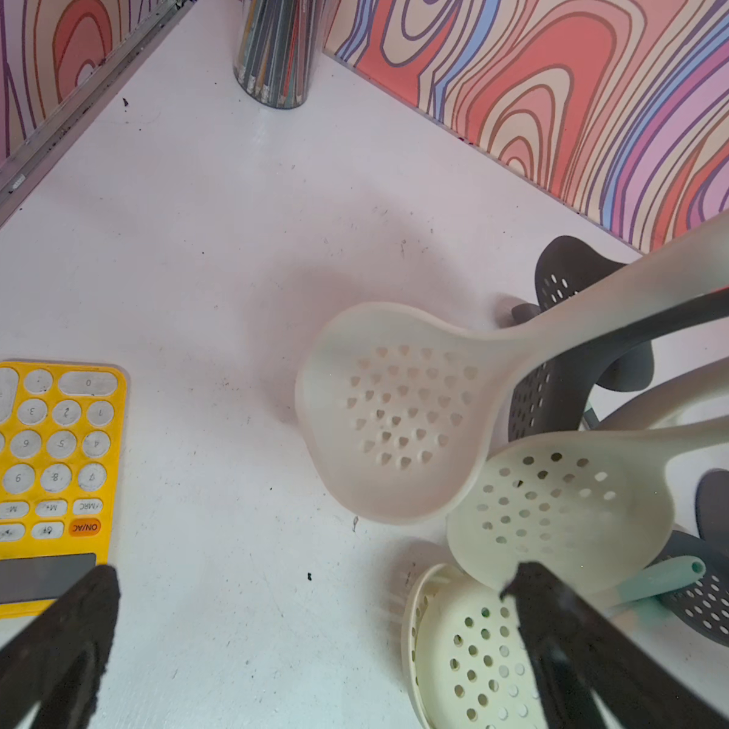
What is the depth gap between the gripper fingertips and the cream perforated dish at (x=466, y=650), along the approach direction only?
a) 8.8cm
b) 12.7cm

a

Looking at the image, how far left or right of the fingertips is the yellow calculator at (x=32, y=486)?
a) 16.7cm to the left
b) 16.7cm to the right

a

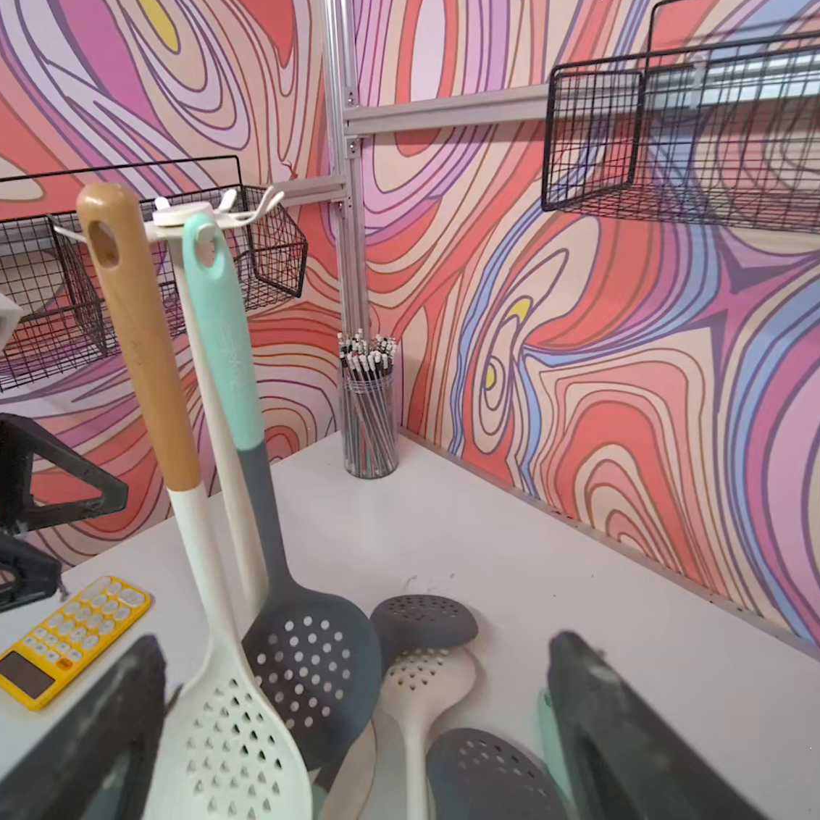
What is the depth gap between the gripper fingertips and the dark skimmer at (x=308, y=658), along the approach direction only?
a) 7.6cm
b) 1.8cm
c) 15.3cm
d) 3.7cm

c

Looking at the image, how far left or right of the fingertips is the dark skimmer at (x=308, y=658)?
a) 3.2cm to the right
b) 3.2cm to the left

b

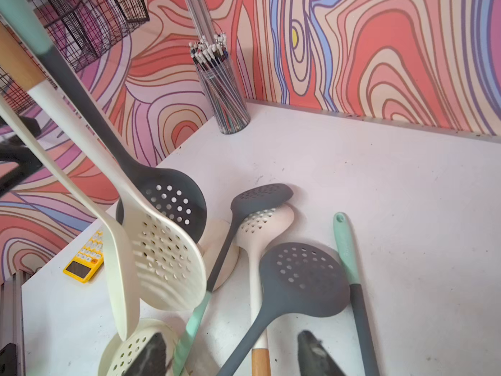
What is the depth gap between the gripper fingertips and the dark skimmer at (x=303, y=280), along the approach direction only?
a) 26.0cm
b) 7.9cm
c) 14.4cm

c

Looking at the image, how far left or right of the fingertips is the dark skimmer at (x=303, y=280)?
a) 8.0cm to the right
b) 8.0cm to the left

a

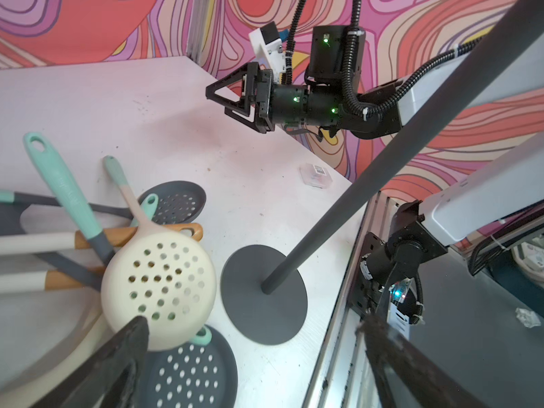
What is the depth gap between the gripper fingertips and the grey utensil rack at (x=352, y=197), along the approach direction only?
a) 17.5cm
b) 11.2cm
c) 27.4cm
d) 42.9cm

b

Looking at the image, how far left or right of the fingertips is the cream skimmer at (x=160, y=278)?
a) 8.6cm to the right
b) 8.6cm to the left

b

